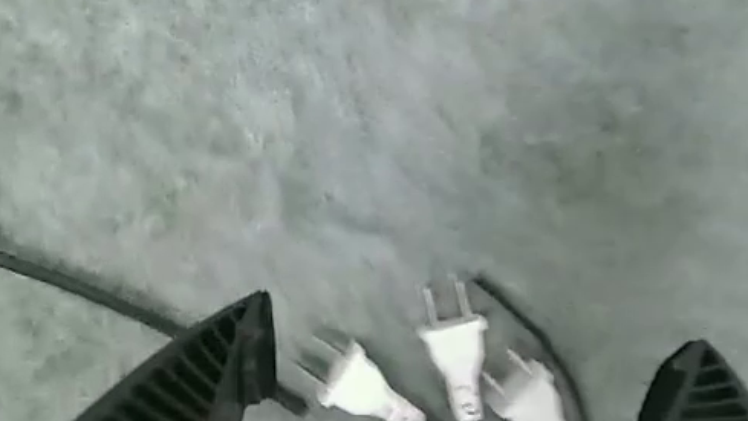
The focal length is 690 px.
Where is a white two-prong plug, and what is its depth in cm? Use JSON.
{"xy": [455, 340], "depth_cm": 25.5}
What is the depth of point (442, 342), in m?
0.255
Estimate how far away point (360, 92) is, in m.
0.247
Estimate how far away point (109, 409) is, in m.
0.094
